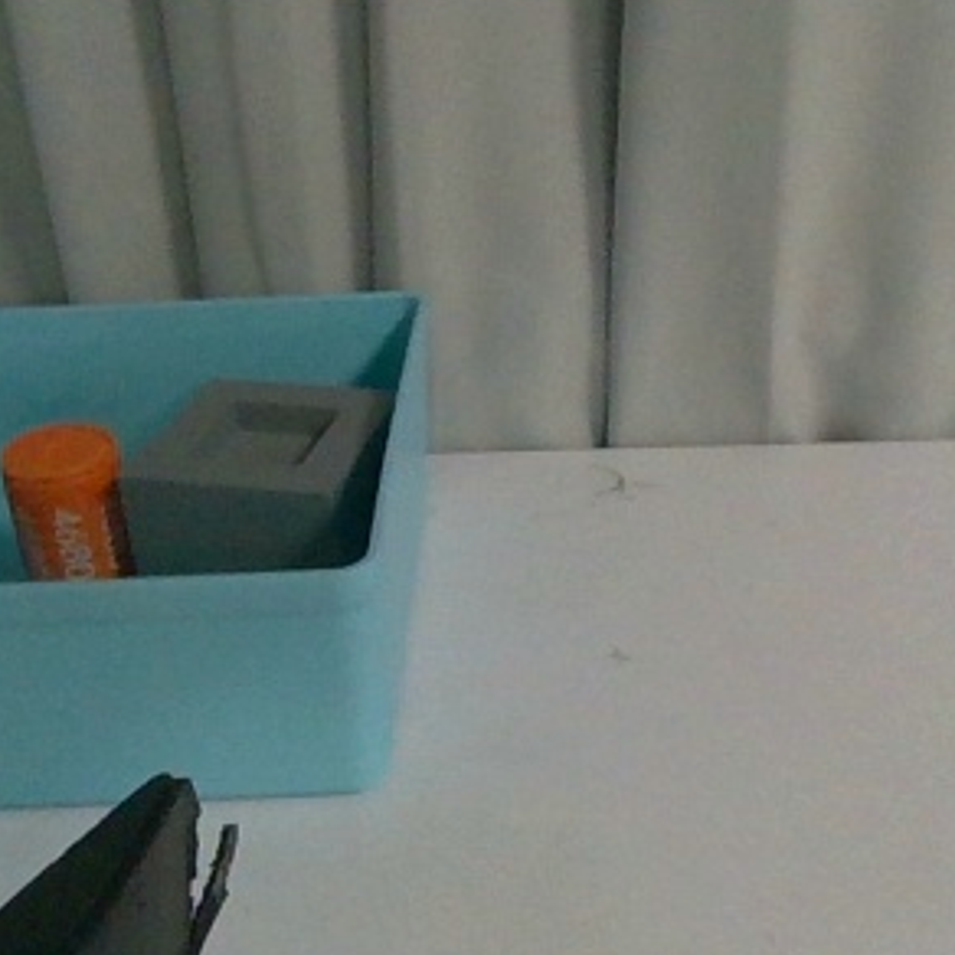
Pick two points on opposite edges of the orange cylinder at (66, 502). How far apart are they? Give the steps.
Actual size ≈ 4.2 cm
Opposite edges: (12, 509), (119, 496)
Apparent size = sqrt((119 - 12)^2 + (509 - 496)^2) = 108 px
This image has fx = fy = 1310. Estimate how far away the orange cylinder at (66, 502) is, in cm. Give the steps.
Depth = focal length * actual size / apparent size = 1310 * 4.2 / 108 = 50.9 cm
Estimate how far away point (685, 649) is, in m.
0.549
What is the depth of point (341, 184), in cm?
60.6
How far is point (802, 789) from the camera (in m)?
0.477
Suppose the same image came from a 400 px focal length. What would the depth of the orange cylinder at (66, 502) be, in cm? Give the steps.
Depth = focal length * actual size / apparent size = 400 * 4.2 / 108 = 15.6 cm
